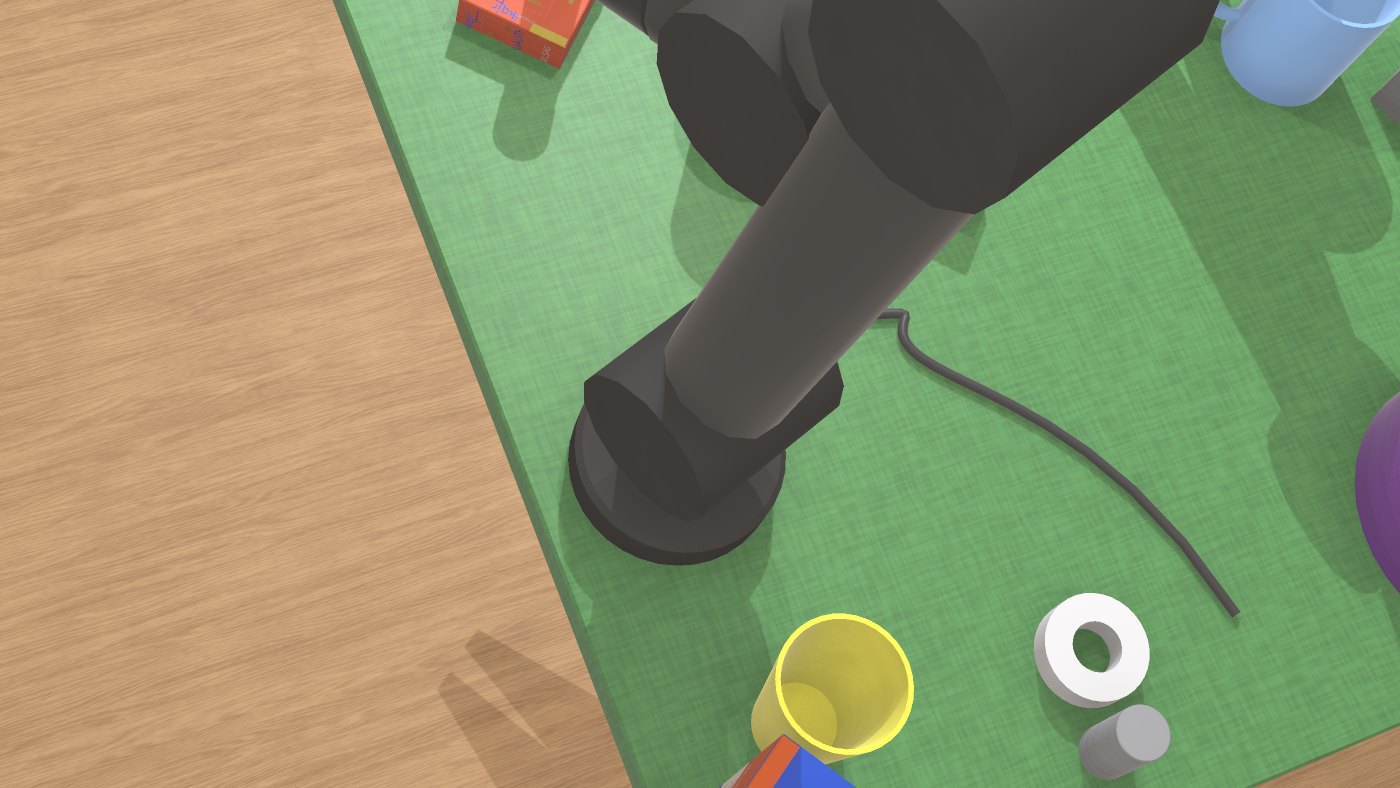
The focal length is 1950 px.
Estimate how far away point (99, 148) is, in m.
2.165
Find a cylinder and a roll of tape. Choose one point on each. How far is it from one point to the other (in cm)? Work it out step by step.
Cylinder: at (1124, 742), depth ≈ 113.0 cm
Roll of tape: at (1117, 639), depth ≈ 119.9 cm
Gap across the image ≈ 5.2 cm
Depth gap = 119.9 - 113.0 = 6.9 cm
Straight-line distance = sqrt(gap across the image^2 + depth gap^2) = sqrt(5.2^2 + 6.9^2) = 8.6 cm
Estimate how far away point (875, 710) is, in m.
1.102
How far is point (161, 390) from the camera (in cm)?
208.0
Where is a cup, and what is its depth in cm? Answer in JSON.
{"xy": [835, 689], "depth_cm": 114.7}
